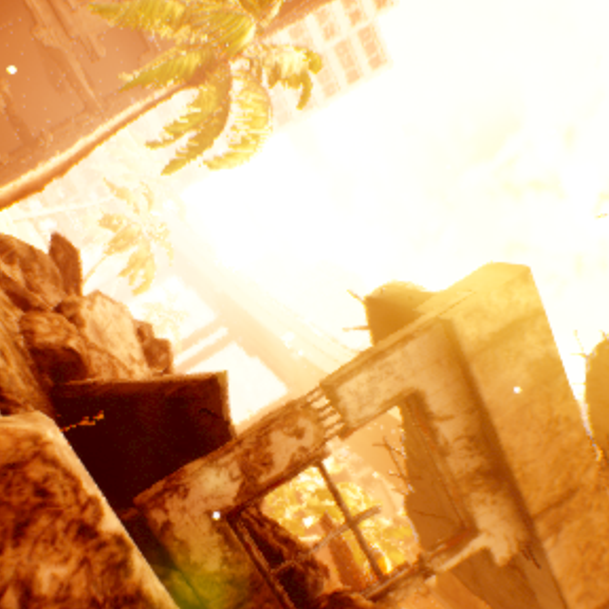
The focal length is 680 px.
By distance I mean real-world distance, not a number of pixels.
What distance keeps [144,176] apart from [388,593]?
5257 cm

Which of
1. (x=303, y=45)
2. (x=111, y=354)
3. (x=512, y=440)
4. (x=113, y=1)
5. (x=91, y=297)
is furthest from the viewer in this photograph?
(x=303, y=45)

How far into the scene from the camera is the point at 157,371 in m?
11.3

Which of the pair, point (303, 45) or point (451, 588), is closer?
point (451, 588)

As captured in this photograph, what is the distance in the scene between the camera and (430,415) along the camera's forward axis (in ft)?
16.0

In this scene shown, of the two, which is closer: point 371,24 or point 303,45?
point 303,45

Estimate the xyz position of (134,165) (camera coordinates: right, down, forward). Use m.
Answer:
(-13.38, -10.25, 53.21)

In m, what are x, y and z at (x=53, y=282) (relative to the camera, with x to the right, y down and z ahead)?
(-5.12, -0.40, 13.43)

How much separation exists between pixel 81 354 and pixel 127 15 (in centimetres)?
1302

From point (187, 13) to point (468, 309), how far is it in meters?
16.9

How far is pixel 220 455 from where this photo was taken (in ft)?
14.3

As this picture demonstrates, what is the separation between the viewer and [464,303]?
4.80m

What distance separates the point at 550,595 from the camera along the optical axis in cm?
564

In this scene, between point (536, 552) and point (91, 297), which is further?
point (91, 297)

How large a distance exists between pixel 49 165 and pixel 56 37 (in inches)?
368

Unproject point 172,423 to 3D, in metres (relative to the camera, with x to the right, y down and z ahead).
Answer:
(-1.28, 1.16, 6.26)

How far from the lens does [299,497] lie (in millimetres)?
73023

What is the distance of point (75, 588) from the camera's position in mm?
2815

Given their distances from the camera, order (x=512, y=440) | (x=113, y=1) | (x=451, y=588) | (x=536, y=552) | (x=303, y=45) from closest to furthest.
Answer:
(x=512, y=440) < (x=536, y=552) < (x=451, y=588) < (x=113, y=1) < (x=303, y=45)

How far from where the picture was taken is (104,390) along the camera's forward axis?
6971 millimetres

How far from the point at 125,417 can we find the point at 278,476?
2755 mm

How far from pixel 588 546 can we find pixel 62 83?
30382 mm

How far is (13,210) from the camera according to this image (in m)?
59.7
